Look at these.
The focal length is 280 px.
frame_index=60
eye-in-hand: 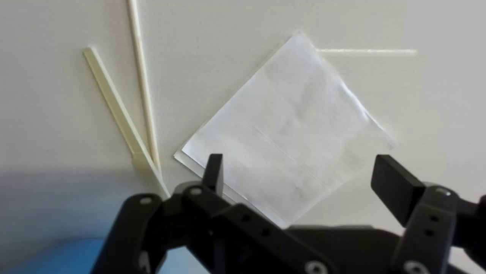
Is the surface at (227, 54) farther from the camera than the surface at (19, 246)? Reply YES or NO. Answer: NO.
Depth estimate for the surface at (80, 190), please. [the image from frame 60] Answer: The distance between the lens and the surface at (80, 190) is 23.6 cm.
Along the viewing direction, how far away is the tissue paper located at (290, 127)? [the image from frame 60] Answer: The camera is separated from the tissue paper located at (290, 127) by 22.0 cm.
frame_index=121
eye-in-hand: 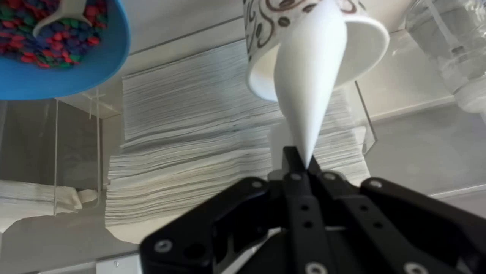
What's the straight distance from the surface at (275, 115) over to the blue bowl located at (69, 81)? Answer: The distance of the surface at (275, 115) from the blue bowl located at (69, 81) is about 18.0 cm.
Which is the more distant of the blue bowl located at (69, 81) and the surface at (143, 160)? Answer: Of the pair the blue bowl located at (69, 81) and the surface at (143, 160), the one farther out is the surface at (143, 160).
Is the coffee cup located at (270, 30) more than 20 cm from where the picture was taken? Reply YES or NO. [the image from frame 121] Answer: NO.
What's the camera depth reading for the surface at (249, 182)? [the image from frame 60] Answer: The range from the camera to the surface at (249, 182) is 24.0 cm.
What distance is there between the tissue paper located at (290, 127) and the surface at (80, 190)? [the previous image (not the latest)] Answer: The Euclidean distance from the tissue paper located at (290, 127) to the surface at (80, 190) measures 18.4 cm.
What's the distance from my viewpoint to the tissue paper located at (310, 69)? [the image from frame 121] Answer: Measured from the camera, the tissue paper located at (310, 69) is 13.7 cm away.
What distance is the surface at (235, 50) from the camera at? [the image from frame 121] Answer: Along the camera's viewing axis, the surface at (235, 50) is 30.4 cm out.
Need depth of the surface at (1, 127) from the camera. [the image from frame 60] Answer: From where the picture was taken, the surface at (1, 127) is about 21.1 cm away.
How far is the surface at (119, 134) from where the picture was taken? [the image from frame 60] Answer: The surface at (119, 134) lies at roughly 21.7 cm from the camera.
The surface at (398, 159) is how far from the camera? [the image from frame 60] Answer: The surface at (398, 159) sits 23.7 cm from the camera.
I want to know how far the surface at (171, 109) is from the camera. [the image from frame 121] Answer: Judging by eye, the surface at (171, 109) is 29.9 cm from the camera.
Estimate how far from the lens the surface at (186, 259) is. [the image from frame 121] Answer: In camera coordinates, the surface at (186, 259) has a depth of 8.7 cm.
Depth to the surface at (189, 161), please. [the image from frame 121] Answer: The surface at (189, 161) lies at roughly 26.1 cm from the camera.
